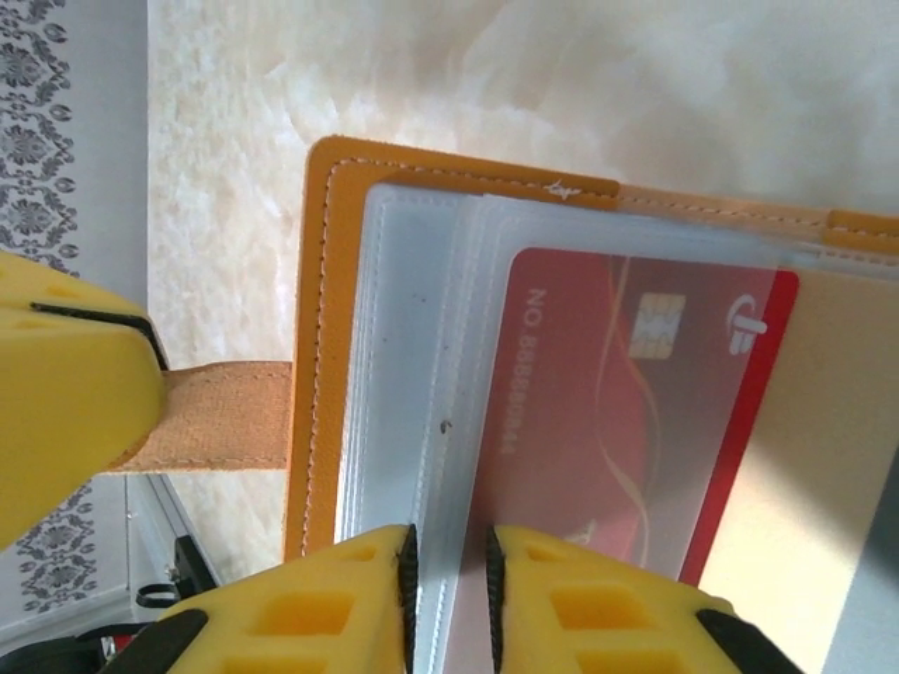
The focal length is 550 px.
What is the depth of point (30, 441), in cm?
7.3
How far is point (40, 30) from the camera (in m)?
0.43
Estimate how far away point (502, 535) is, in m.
0.08
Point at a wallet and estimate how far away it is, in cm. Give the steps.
Position in the image: (419, 238)
Endpoints: (171, 373), (886, 476)
Size in pixels = √((886 − 171)² + (476 − 373)²) = 722 px
True size ≈ 12.1 cm
Distance from the camera = focal length × true size ÷ size in pixels = 550 × 12.1 ÷ 722 = 9.2 cm
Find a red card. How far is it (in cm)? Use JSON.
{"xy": [635, 361], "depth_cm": 9.0}
